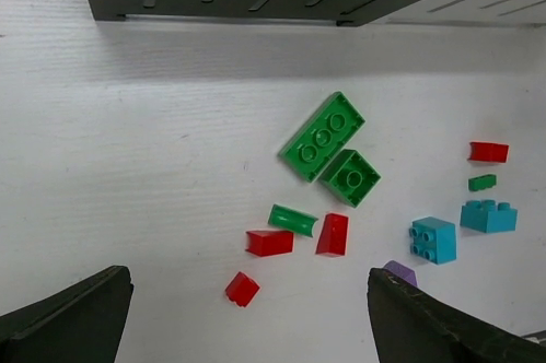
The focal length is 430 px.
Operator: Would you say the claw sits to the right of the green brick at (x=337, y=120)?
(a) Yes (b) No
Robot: (b)
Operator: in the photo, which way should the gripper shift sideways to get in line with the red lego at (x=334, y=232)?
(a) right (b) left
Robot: (a)
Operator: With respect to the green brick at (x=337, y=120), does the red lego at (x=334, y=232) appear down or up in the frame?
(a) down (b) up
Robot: (a)
